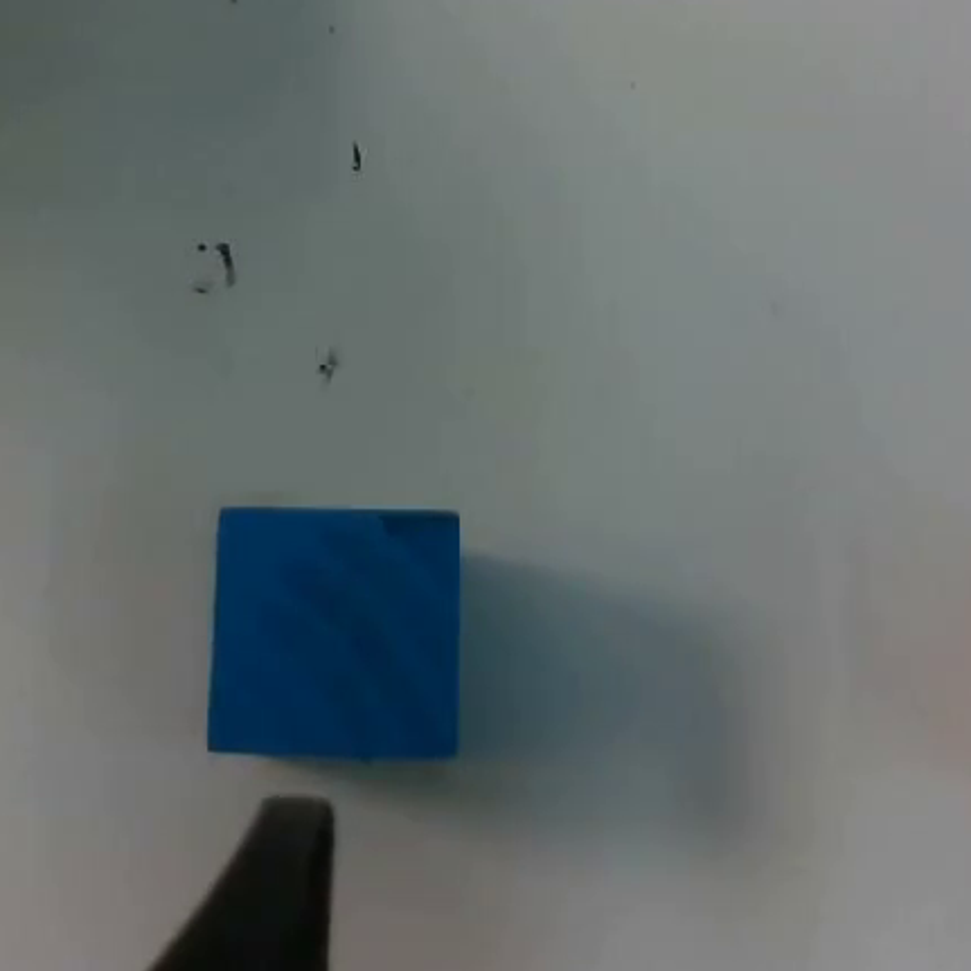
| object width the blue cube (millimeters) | 48 |
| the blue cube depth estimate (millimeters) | 271 |
